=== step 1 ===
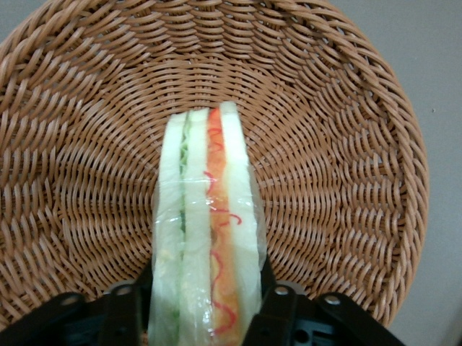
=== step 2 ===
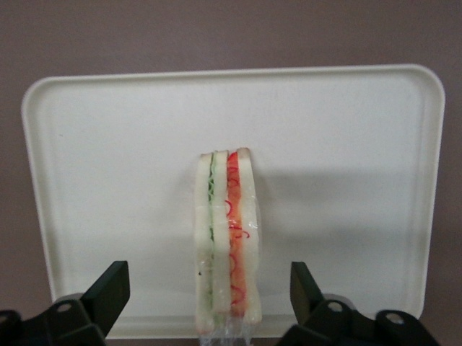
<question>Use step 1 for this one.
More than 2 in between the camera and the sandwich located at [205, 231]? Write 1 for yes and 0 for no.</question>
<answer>1</answer>
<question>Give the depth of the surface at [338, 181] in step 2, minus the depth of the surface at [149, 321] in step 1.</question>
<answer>5.9 in.</answer>
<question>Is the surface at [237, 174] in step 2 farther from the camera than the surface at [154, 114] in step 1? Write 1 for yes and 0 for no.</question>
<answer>1</answer>
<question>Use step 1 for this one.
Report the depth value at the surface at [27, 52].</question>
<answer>6.2 in.</answer>
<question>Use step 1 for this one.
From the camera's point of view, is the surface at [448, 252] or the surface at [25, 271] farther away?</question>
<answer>The surface at [448, 252].</answer>
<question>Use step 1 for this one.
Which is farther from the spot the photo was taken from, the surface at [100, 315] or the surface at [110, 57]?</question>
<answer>The surface at [110, 57].</answer>
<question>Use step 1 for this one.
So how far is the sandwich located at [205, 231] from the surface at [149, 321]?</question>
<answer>1.7 in.</answer>
